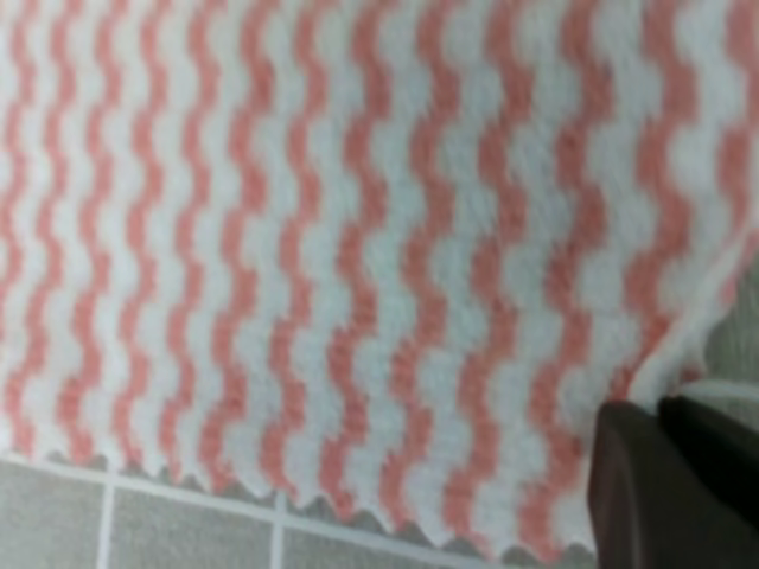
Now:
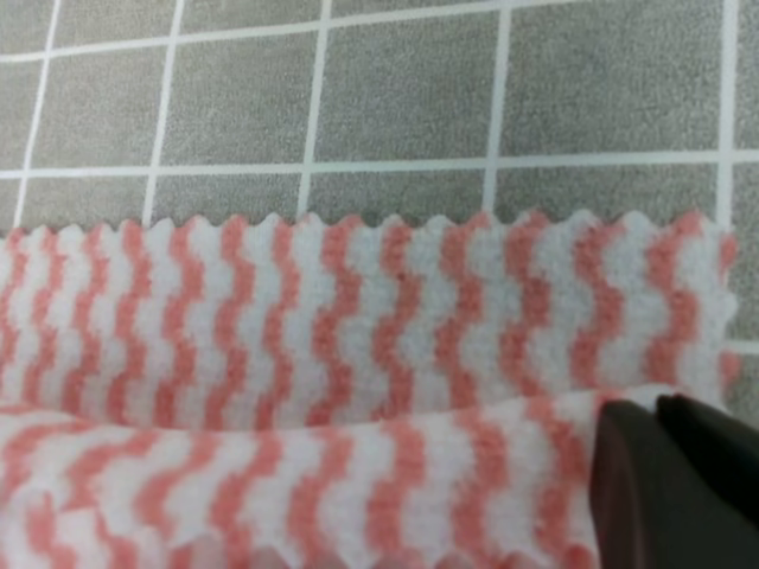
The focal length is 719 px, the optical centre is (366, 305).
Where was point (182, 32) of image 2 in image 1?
out of view
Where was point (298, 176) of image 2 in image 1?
out of view
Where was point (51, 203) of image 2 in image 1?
out of view
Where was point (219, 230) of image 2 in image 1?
out of view
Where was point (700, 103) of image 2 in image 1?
out of view
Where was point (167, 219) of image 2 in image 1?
out of view
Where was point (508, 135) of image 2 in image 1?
out of view
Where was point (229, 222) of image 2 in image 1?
out of view
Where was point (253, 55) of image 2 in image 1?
out of view
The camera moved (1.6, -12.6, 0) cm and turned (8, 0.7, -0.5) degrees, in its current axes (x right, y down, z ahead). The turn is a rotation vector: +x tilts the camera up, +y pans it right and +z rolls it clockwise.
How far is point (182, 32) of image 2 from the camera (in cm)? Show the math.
In image 1: out of view, so can't triangulate
Depth ≈ 20.3 cm
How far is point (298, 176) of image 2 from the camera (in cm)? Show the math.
In image 1: out of view, so can't triangulate
Depth ≈ 18.2 cm
